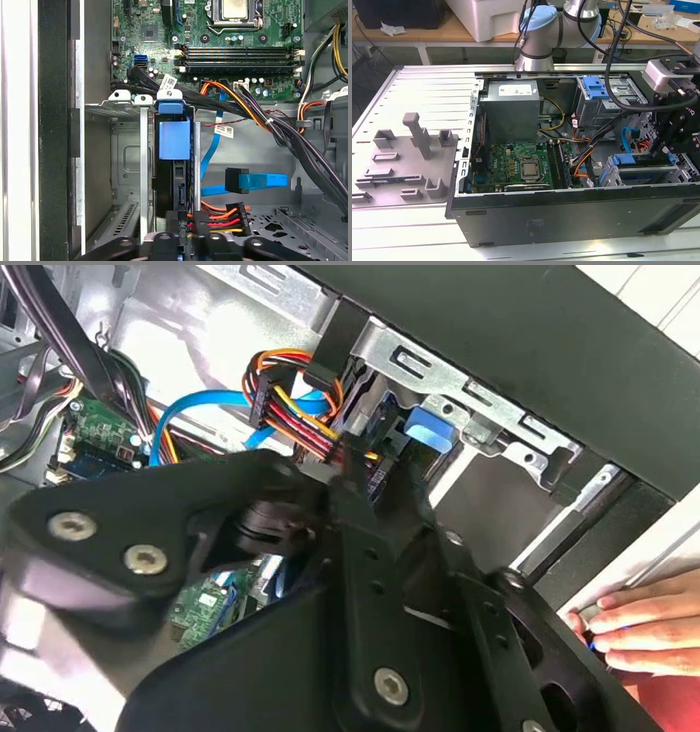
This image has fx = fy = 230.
Could you estimate how far the disk at (175, 165) is from the camera? Report lengths in millimetres. No need to be exact. Number only.
=> 166
Could you check if the spot at pixel (298, 192) is closer to the camera than 600mm?
=> Yes.
So how far away from us is the spot at pixel (12, 75) in this picture? Report lengths in millimetres. No need to be exact. Number only.
=> 322
Is the spot at pixel (107, 124) or the spot at pixel (46, 222) the nearer one?
=> spot at pixel (46, 222)
Next: depth of the spot at pixel (330, 67) minus depth of the spot at pixel (336, 97). Report lengths in millimetres. No need to be exact. Number only.
=> 74
